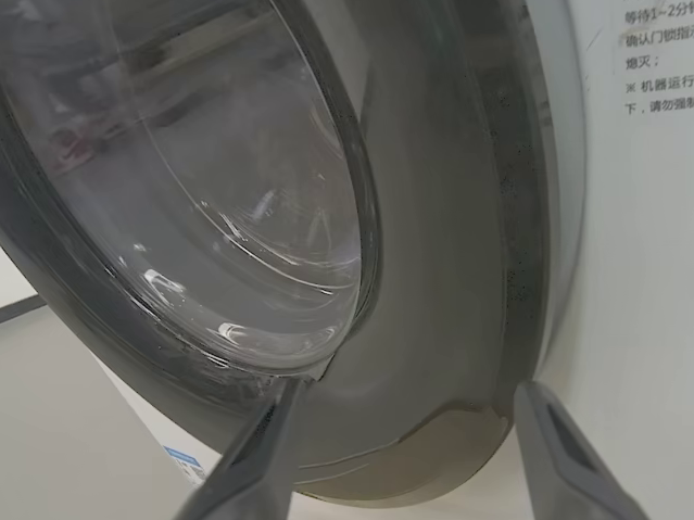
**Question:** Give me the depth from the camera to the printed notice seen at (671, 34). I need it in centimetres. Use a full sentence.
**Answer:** From where the picture was taken, the printed notice seen at (671, 34) is about 15.3 centimeters away.

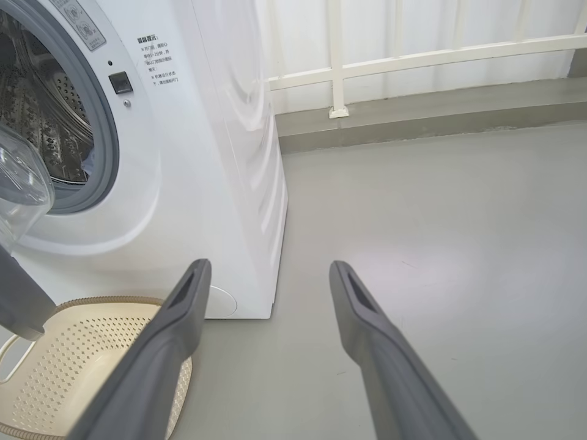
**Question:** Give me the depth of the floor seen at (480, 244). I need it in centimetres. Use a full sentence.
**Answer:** From where the picture was taken, the floor seen at (480, 244) is about 65.2 centimeters away.

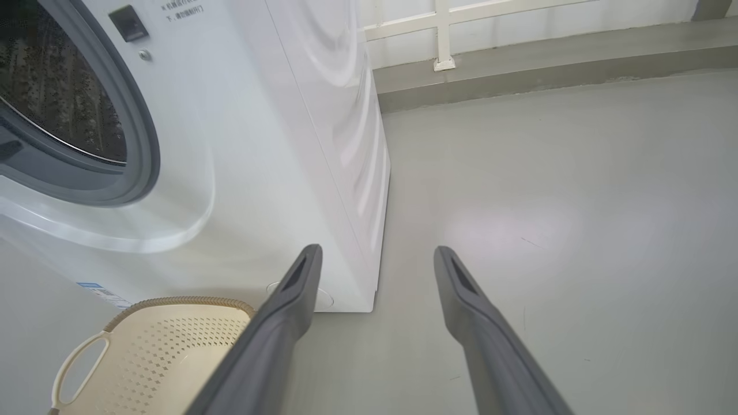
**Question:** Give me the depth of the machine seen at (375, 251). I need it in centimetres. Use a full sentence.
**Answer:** From where the picture was taken, the machine seen at (375, 251) is about 49.9 centimeters away.

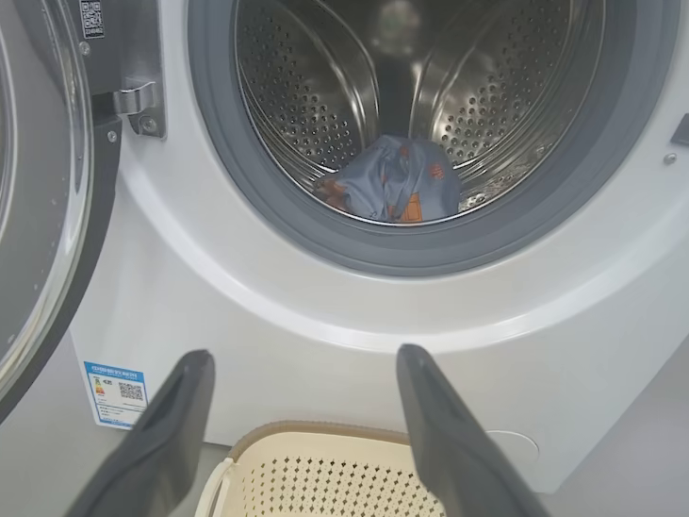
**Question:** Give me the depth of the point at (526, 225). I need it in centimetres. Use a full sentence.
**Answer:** From where the picture was taken, the point at (526, 225) is about 39.7 centimeters away.

